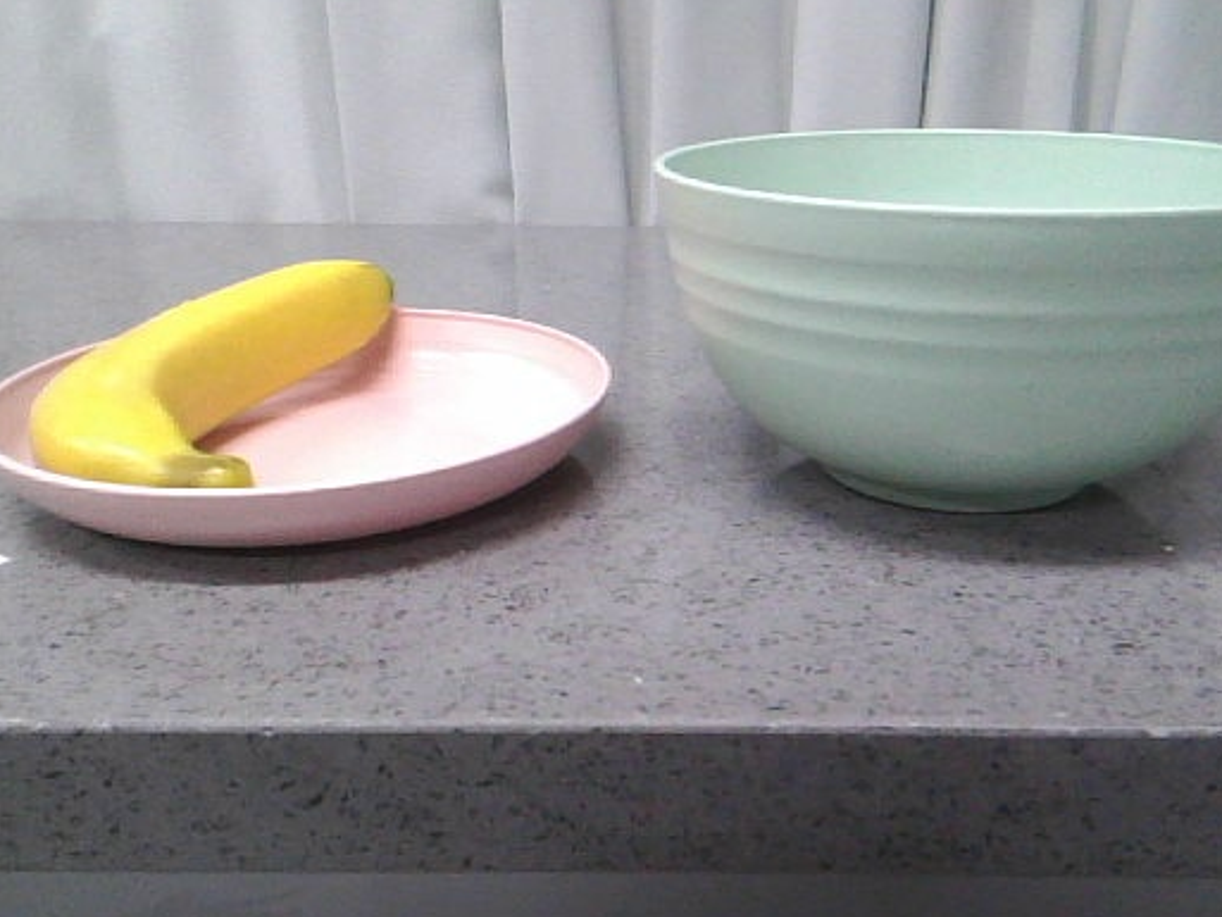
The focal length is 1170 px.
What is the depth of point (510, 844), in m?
0.262
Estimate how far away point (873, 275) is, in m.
0.282
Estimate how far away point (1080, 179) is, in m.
0.430
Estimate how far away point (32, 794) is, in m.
0.257
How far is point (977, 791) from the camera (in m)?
0.256
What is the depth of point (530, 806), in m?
0.259
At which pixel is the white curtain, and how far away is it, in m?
(25, 98), 0.805 m
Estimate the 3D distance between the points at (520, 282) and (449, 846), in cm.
65.0
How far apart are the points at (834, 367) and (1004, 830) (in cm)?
12.1
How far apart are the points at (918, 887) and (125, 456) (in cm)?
23.3
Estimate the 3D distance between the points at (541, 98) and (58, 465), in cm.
56.7
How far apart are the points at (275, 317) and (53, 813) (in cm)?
20.4
